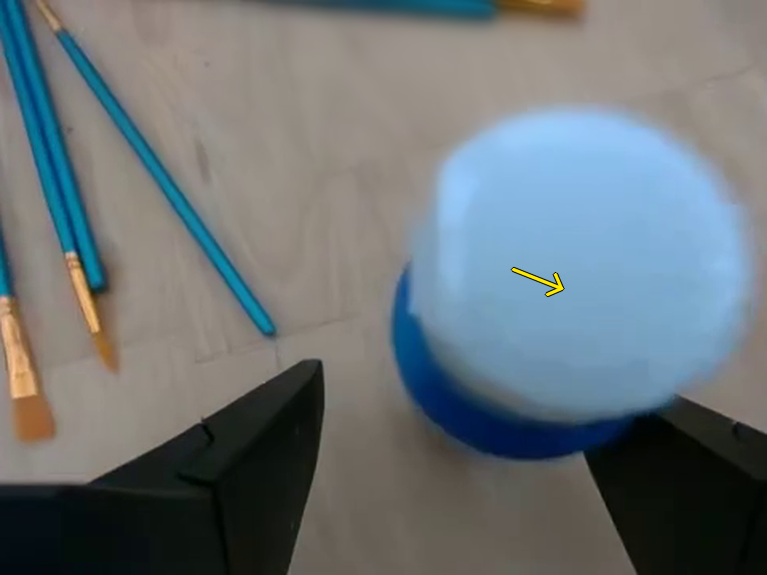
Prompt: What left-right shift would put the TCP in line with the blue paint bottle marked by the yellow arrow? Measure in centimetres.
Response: Right: 0.9 cm

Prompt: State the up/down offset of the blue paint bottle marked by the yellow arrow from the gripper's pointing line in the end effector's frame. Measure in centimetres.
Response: Up: 3.4 cm

